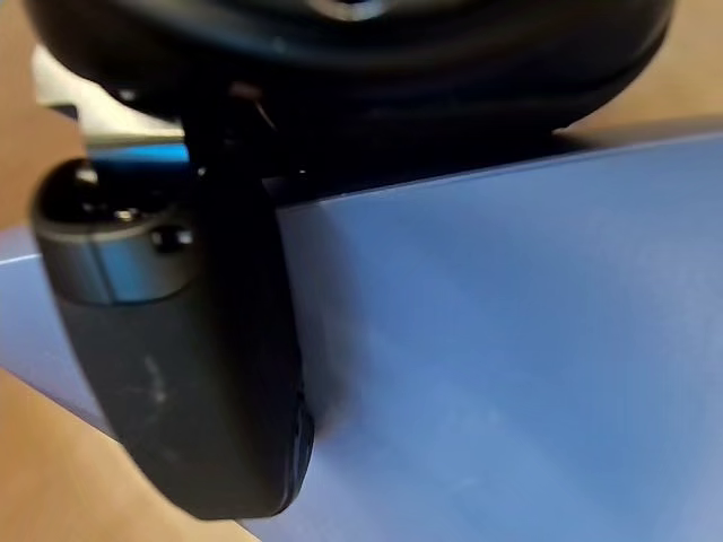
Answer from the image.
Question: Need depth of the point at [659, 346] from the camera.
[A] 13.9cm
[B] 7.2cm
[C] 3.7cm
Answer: B

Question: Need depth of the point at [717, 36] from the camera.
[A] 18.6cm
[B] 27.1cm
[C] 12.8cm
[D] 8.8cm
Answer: D

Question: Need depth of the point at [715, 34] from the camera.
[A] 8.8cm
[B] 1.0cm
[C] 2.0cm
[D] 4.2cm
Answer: A

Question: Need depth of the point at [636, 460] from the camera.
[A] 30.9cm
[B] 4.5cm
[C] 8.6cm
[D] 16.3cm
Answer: C

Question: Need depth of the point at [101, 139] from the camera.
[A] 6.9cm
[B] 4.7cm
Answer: B

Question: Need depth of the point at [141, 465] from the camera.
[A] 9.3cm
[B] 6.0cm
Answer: B

